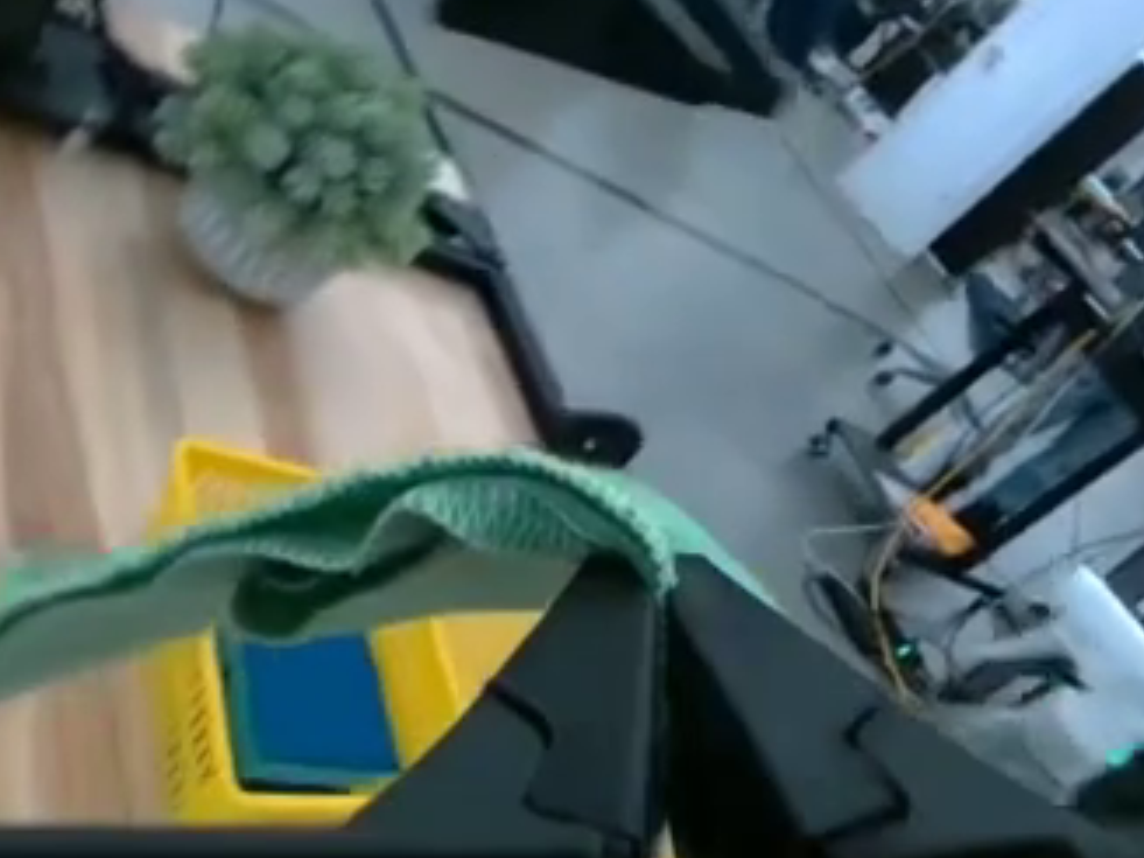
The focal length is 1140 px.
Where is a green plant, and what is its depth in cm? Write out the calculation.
Position in the image: (302, 131)
Edges: (186, 99), (430, 186)
Apparent size = √((430 − 186)² + (186 − 99)²) = 259 px
Actual size ≈ 12.9 cm
Depth = focal length × actual size ÷ apparent size = 1140 × 12.9 ÷ 259 = 56.8 cm
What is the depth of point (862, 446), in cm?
367.5
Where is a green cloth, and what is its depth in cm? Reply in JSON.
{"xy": [449, 534], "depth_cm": 11.4}
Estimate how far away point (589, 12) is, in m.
0.30
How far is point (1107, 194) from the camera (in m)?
4.84
